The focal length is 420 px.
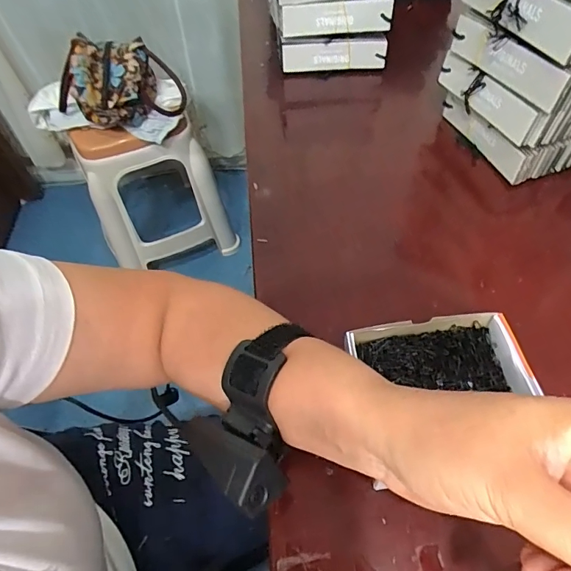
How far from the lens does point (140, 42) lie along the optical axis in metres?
0.923

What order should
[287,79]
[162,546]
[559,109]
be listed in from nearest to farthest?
[559,109] → [162,546] → [287,79]

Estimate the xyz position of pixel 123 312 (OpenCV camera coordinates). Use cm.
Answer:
(-10.7, 1.8, 27.8)

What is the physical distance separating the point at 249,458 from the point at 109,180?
94.1 centimetres

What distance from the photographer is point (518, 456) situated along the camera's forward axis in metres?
0.152

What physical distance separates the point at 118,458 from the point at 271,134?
1.579 feet

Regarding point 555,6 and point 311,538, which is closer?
point 311,538

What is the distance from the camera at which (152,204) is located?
4.796ft

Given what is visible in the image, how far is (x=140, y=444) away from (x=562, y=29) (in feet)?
1.811

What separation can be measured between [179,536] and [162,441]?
0.100 metres

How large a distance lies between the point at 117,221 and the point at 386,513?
1059 mm

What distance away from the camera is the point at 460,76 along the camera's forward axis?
16.37 inches

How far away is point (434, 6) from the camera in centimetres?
64.4

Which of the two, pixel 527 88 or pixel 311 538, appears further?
pixel 527 88

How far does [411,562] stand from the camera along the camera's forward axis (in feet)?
0.786

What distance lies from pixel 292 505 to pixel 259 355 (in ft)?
0.319

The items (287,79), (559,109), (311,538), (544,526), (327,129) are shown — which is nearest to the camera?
(544,526)

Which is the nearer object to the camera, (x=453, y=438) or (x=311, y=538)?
(x=453, y=438)

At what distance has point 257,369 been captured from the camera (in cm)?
23.8

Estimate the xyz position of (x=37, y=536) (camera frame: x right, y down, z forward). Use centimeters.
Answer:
(-14.0, 14.1, 23.7)

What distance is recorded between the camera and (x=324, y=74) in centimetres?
52.8

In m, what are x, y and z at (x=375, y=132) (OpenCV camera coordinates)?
(0.133, -0.226, 0.622)

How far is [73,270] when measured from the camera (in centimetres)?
28.3
